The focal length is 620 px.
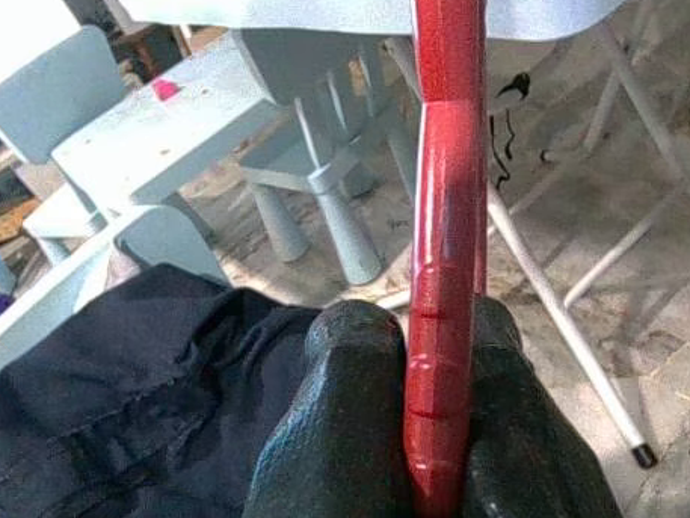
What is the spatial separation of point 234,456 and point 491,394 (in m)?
0.327

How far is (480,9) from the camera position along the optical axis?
6.4 centimetres

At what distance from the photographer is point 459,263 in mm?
61

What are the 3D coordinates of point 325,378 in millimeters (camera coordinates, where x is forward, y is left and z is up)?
(68, 2, -13)

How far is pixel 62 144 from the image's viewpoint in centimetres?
137.1

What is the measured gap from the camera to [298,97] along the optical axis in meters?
1.079

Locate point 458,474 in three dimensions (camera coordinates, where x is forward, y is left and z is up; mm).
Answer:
(60, -11, -22)

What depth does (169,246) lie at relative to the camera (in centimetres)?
51.4

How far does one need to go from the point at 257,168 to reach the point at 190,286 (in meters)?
0.919

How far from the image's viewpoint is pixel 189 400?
37.3 centimetres

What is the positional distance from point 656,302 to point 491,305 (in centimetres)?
104.4

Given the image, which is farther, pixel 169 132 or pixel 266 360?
pixel 169 132

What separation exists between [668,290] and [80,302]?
93.1 cm

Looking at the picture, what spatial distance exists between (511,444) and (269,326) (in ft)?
1.075

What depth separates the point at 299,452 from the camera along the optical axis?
60mm

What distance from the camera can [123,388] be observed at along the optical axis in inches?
14.80

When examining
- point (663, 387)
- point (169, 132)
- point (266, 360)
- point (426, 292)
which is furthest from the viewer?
point (169, 132)

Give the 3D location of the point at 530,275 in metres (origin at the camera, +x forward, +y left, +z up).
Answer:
(0.886, -0.272, -0.025)

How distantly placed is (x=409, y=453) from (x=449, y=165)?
30mm

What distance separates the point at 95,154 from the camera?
4.030ft

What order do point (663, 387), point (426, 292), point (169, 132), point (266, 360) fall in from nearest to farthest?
point (426, 292) → point (266, 360) → point (663, 387) → point (169, 132)

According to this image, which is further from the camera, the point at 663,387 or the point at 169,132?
the point at 169,132

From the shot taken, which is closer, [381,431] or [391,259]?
[381,431]
